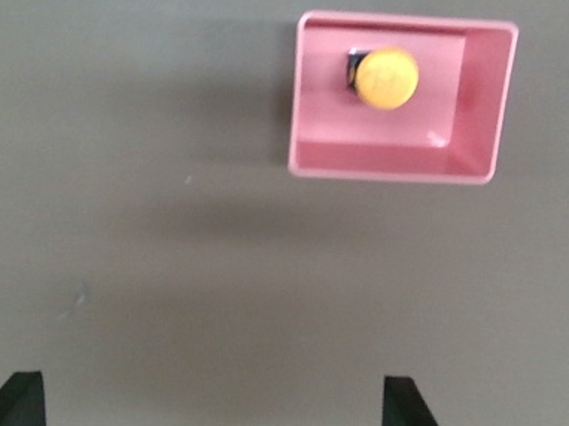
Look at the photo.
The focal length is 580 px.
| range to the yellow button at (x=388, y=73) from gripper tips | 26 cm |
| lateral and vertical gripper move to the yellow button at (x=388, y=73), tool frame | 10 cm to the right; 10 cm up |
